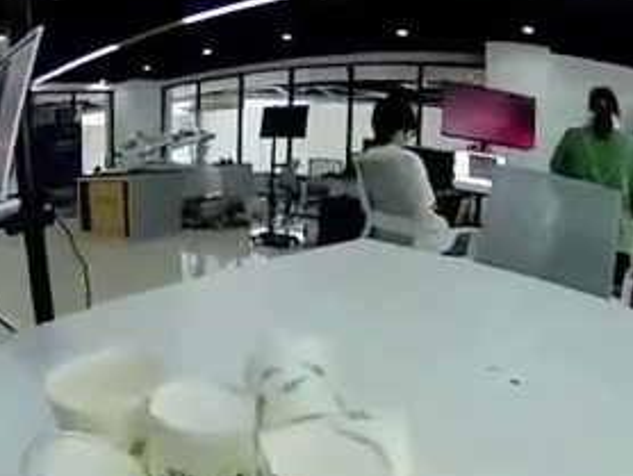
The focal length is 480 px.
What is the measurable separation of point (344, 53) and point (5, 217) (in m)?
5.59

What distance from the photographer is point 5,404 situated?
1.141 feet

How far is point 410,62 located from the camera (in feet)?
18.11

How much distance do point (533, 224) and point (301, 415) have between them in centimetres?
138.1

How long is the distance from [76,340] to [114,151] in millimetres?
5416

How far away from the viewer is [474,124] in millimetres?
2907

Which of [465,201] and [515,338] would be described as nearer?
[515,338]

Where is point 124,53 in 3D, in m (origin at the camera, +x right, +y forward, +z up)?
(-2.254, 5.452, 2.467)

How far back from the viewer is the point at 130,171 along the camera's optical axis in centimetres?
482.1

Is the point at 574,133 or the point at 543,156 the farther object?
the point at 543,156

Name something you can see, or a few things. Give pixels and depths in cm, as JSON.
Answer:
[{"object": "counter", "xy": [602, 465], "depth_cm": 32.2}]

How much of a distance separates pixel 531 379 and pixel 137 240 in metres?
4.78

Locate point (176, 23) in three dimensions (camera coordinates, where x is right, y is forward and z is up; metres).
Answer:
(-1.392, 4.804, 2.449)

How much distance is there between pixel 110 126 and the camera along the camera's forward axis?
17.652 ft

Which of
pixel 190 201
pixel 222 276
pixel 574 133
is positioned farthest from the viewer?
pixel 190 201

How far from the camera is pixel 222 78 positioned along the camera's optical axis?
5.58 metres

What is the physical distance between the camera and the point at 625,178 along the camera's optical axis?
193.0cm

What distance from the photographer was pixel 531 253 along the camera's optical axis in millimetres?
1434
